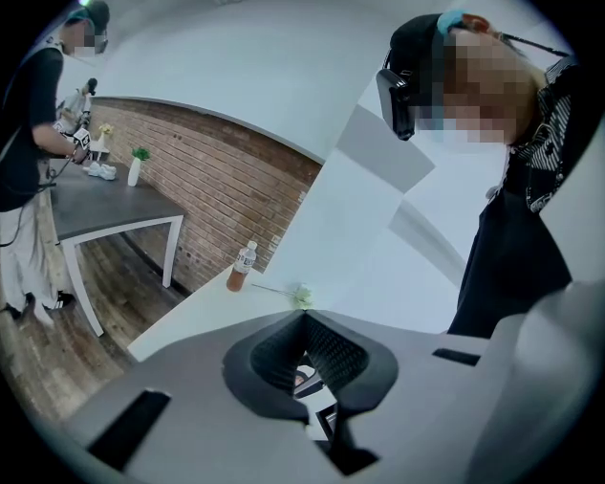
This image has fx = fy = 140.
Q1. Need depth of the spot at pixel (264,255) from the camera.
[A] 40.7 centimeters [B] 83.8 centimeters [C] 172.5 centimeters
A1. B

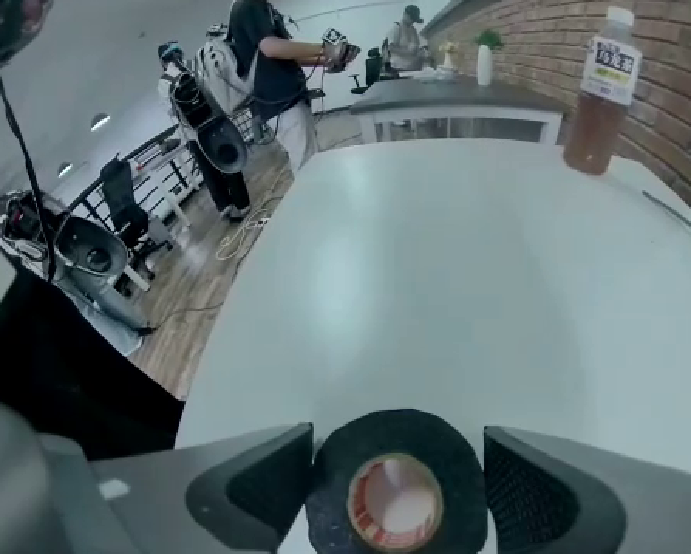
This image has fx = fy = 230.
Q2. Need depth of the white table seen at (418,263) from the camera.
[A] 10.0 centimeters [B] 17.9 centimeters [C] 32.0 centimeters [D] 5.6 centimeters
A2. B

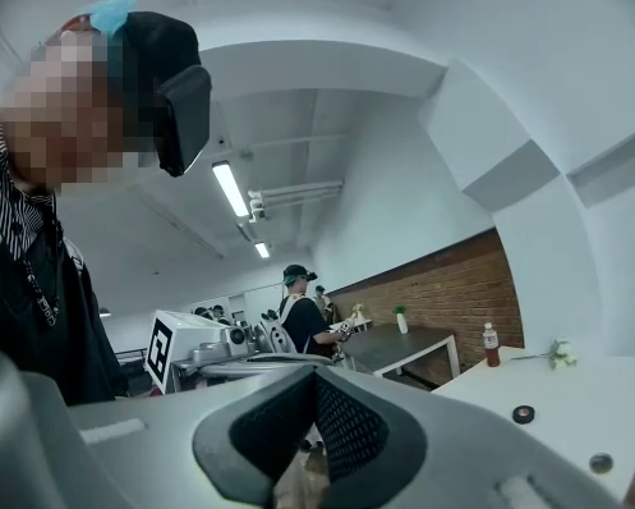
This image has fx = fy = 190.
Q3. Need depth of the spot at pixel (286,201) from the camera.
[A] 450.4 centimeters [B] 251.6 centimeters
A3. B

